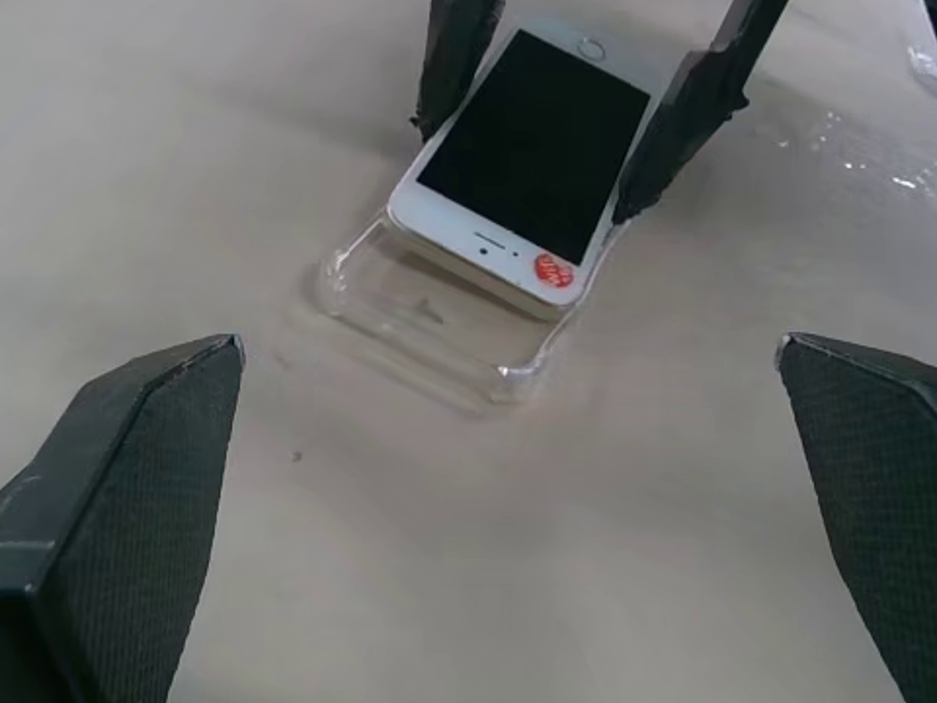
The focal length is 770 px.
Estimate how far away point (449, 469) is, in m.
0.163
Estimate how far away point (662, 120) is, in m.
0.202
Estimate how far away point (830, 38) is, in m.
0.345
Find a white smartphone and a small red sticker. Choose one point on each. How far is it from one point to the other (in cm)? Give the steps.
White smartphone: at (510, 190), depth: about 20.9 cm
Small red sticker: at (553, 272), depth: about 19.6 cm
Gap across the image: about 2.5 cm
Depth gap = 20.9 - 19.6 = 1.3 cm
Total distance = sqrt(gap across the image^2 + depth gap^2) = sqrt(2.5^2 + 1.3^2) = 2.8 cm
